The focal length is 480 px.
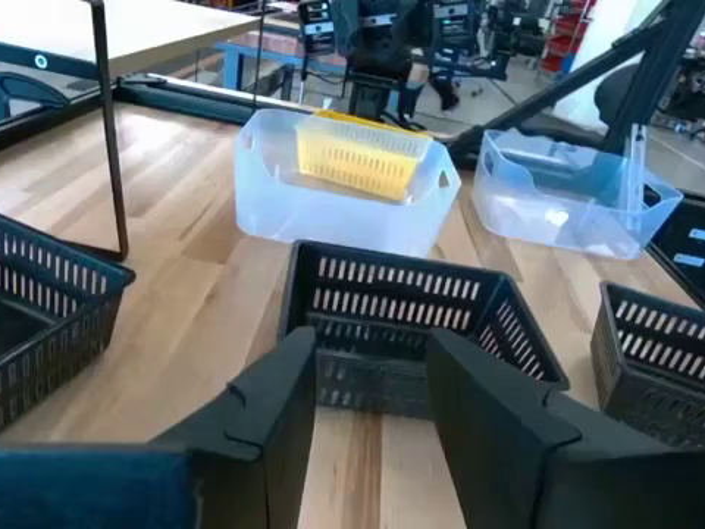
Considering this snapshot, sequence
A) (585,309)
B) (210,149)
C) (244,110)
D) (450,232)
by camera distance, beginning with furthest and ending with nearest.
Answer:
(244,110)
(210,149)
(450,232)
(585,309)

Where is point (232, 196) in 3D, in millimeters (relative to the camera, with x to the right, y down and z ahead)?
(-124, -71, 488)

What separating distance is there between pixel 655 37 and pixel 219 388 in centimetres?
67.4

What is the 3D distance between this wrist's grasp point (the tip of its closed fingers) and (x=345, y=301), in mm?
232

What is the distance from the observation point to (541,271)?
47.6 centimetres

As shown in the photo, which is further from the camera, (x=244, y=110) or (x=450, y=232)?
(x=244, y=110)

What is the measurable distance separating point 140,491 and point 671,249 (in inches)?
34.10

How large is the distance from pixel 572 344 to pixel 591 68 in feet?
1.427

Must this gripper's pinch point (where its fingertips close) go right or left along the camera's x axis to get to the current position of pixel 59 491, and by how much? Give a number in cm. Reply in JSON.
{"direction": "left", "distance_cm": 2.8}

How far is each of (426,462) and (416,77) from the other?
57.5 cm

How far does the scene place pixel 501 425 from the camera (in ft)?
0.232

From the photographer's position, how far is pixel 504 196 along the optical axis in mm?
515

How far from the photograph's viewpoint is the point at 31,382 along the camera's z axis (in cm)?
22.1

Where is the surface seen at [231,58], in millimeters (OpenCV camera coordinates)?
(-435, -739, 1688)

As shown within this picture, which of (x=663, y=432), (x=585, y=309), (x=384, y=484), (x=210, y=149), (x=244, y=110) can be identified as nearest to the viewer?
(x=384, y=484)

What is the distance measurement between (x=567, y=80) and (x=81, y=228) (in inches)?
24.15

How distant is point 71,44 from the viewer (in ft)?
0.946

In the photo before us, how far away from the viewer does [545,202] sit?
0.505m

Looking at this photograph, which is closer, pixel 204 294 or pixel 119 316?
pixel 119 316

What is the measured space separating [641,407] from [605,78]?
56.1 centimetres

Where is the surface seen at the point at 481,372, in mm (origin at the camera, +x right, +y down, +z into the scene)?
(22, 18, 82)

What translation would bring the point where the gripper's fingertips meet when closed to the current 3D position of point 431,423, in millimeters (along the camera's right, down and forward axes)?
(40, 74, 170)

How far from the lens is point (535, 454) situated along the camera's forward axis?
0.062 m

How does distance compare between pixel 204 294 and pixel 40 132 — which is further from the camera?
pixel 40 132

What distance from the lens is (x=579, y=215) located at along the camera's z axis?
0.512 m

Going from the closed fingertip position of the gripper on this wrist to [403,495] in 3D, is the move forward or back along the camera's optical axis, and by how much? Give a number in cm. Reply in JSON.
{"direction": "forward", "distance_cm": 12.8}

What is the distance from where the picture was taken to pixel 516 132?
26.38 inches
